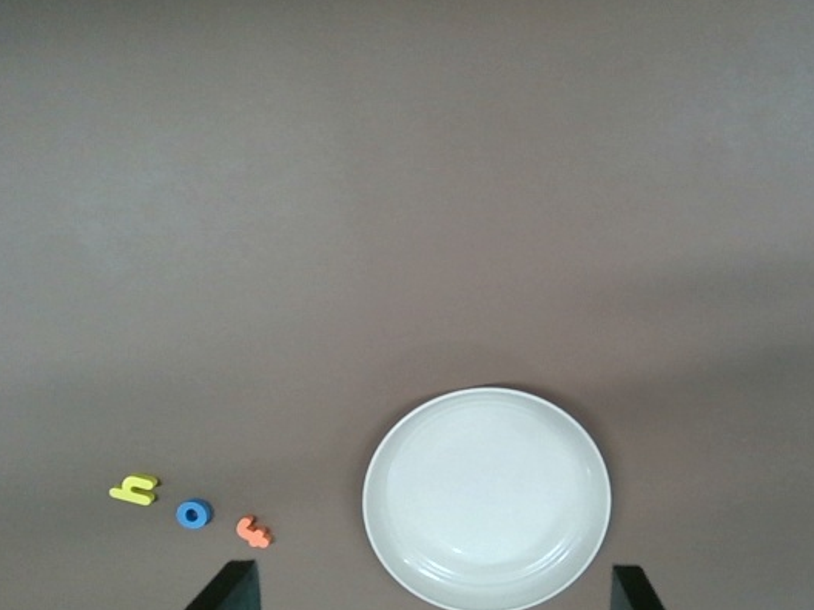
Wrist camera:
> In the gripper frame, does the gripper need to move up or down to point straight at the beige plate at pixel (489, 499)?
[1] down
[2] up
[1]
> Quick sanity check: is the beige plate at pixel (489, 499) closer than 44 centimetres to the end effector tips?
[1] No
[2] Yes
[2]
